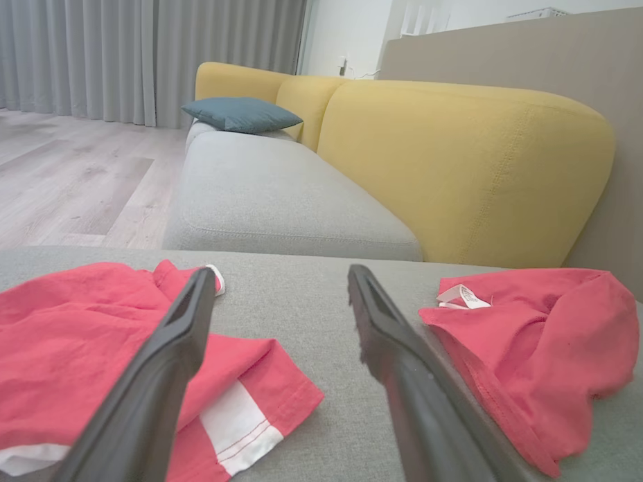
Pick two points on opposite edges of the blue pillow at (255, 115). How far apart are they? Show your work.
Real size ≈ 54.8 cm
Endpoints: (191, 115), (295, 115)
Size in the image = 295 - 191 = 104 px
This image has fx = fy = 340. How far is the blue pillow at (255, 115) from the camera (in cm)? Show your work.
Depth = focal length × real size / size in the image = 340 × 54.8 / 104 = 179.2 cm
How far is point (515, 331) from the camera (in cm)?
30.1
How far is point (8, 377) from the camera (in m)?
0.208
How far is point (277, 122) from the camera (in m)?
1.748
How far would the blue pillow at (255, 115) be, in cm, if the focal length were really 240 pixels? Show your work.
Depth = focal length × real size / size in the image = 240 × 54.8 / 104 = 126.5 cm
